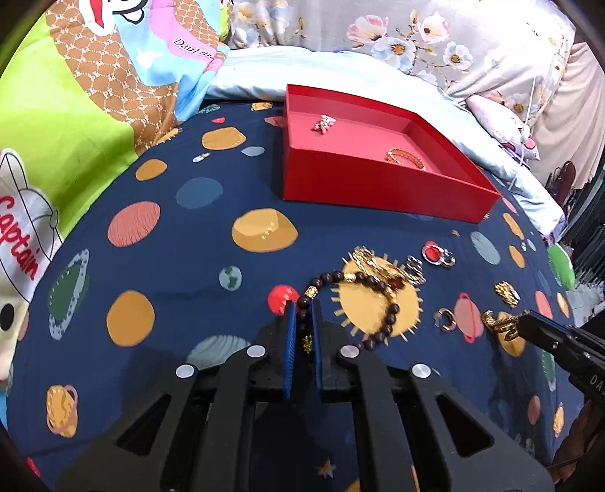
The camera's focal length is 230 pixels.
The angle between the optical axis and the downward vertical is 40°.
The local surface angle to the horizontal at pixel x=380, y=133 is 3°.
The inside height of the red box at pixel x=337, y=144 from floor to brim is 4.8 cm.
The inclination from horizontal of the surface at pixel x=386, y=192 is 87°.
